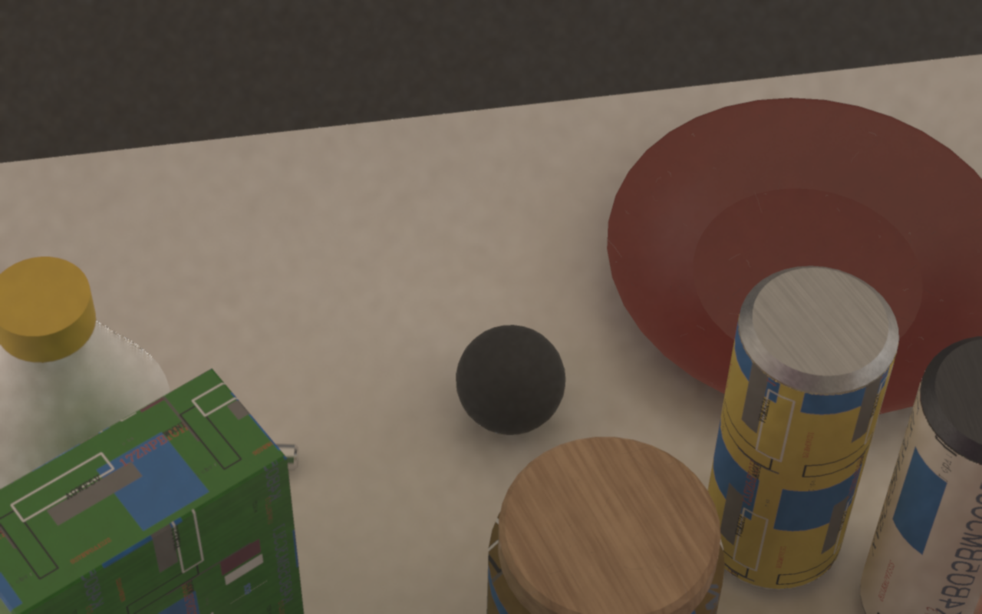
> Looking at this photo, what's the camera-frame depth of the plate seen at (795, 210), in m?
Relative to the camera, the plate seen at (795, 210) sits at a depth of 0.891 m.
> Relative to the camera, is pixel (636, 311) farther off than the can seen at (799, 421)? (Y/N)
Y
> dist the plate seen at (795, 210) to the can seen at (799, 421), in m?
The plate seen at (795, 210) and the can seen at (799, 421) are 0.216 m apart.
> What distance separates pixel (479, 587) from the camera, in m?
Pixel (479, 587) appears at a camera distance of 0.780 m.
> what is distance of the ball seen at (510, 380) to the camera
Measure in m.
The distance between the lens and the ball seen at (510, 380) is 0.791 m.
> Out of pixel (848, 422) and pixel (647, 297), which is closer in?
Of the two, pixel (848, 422) and pixel (647, 297), the one nearest the camera is pixel (848, 422).
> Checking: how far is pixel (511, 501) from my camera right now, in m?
The camera sees pixel (511, 501) at a depth of 0.692 m.
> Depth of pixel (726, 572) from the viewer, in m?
The distance from the camera to pixel (726, 572) comes out to 0.785 m.
